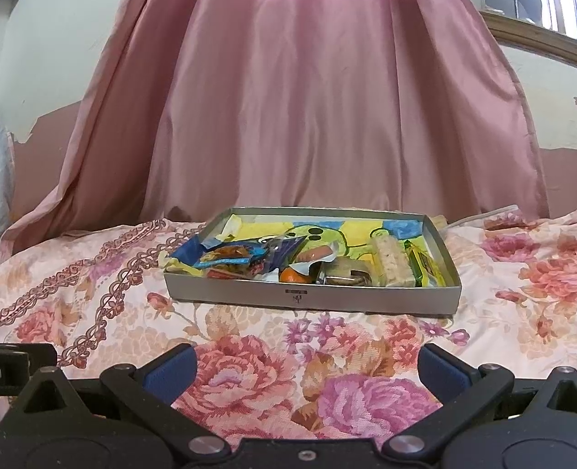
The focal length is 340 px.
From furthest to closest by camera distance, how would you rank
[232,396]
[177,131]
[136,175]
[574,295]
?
1. [136,175]
2. [177,131]
3. [574,295]
4. [232,396]

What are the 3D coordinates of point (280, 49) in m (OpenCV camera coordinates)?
(-0.024, -0.441, 0.729)

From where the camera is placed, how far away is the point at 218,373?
1.085 ft

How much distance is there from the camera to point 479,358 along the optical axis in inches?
11.94

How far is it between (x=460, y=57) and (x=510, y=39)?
288 mm

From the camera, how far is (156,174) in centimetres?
77.3

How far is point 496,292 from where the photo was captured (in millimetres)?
361

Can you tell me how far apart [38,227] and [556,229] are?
102.1 centimetres

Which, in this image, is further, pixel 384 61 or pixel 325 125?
pixel 325 125

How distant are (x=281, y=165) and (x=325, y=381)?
22.34 inches

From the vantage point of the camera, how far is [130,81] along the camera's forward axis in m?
0.636

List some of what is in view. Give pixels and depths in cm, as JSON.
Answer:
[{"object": "pale rice bar", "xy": [388, 258], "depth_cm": 41.7}, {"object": "shallow grey box", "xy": [303, 299], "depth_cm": 37.2}, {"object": "sausage", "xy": [314, 253], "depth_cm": 40.1}, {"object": "pink curtain", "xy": [303, 109], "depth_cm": 72.2}, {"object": "green bar", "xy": [422, 265], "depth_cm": 38.5}]

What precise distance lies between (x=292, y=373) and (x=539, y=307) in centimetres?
31.9

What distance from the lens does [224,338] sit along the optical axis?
37.2cm

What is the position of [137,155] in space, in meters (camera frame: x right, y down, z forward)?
(-0.366, -0.196, 0.755)

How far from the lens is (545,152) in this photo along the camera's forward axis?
624mm

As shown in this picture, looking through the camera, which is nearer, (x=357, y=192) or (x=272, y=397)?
(x=272, y=397)

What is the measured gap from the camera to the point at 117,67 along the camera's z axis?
595 millimetres
